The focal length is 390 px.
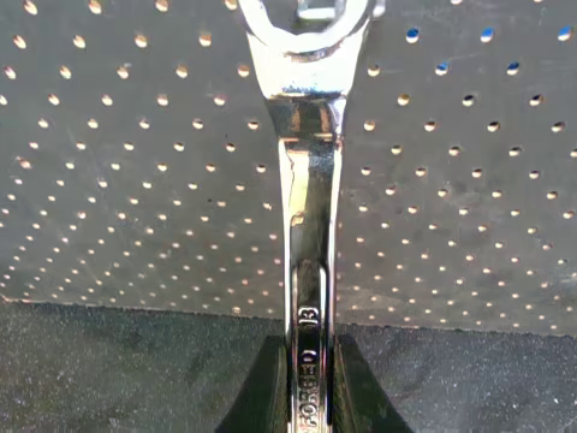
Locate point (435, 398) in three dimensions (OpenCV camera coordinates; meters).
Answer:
(0.103, 0.127, 0.266)

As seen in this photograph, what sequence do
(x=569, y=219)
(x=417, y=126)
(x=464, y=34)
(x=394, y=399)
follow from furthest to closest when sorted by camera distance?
(x=394, y=399), (x=569, y=219), (x=417, y=126), (x=464, y=34)

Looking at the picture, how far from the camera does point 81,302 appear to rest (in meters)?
0.331

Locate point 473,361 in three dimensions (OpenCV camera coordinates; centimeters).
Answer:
(13.5, 10.6, 27.8)

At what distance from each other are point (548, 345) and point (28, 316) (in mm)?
417

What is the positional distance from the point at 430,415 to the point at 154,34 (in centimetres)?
27.7

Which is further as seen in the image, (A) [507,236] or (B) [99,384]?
(B) [99,384]

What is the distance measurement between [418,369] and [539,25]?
0.230m

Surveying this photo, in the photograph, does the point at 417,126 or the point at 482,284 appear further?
the point at 482,284

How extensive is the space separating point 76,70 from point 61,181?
7.8 cm

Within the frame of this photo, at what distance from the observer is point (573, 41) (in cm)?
13.3

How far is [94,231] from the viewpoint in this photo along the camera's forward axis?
0.253 metres

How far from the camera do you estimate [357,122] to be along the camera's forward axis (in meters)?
0.170

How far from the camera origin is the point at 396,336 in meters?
0.295

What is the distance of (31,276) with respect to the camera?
306mm

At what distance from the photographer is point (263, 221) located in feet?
0.745

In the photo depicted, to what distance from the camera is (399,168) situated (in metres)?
0.186

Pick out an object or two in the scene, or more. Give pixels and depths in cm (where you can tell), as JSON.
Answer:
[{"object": "black pegboard", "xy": [103, 181], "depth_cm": 21.7}, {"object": "silver wrench", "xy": [308, 241]}]
